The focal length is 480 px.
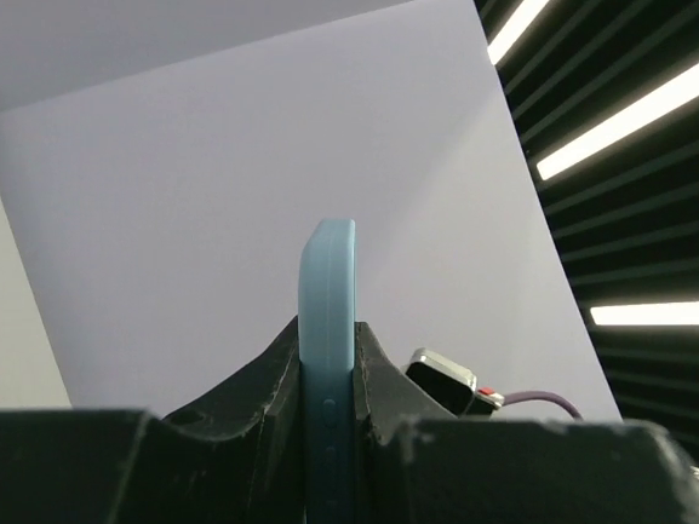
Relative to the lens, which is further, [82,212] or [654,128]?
[654,128]

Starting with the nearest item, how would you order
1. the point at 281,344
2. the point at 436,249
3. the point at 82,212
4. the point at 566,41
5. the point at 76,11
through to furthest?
1. the point at 281,344
2. the point at 76,11
3. the point at 82,212
4. the point at 436,249
5. the point at 566,41

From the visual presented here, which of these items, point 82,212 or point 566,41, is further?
point 566,41

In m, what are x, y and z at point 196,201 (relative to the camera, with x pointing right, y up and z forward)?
(-0.269, 0.106, 0.840)

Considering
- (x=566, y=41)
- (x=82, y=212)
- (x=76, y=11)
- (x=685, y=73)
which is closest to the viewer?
(x=76, y=11)

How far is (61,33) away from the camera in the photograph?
2.297 ft

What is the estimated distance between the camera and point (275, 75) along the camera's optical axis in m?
0.897

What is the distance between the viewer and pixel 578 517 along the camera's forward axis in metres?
0.029

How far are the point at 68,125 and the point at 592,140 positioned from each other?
2.250m

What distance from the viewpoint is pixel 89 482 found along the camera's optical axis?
3.1 centimetres

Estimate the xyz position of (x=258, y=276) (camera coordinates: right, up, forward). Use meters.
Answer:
(-0.160, -0.026, 0.843)

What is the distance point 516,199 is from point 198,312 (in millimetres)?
658

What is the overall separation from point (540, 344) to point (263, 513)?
0.978m

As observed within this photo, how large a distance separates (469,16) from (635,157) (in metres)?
1.626

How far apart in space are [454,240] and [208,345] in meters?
0.501

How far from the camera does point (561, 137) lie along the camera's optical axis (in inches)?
101.51

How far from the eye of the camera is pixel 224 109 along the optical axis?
87.3cm

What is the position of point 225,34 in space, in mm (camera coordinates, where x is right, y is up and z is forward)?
(-218, 402, 846)

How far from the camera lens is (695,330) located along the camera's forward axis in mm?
2162

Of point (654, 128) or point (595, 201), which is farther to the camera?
point (595, 201)

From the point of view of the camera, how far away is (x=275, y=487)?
75mm

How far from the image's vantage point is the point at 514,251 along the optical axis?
964mm

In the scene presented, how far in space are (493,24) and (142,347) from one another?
2763 millimetres
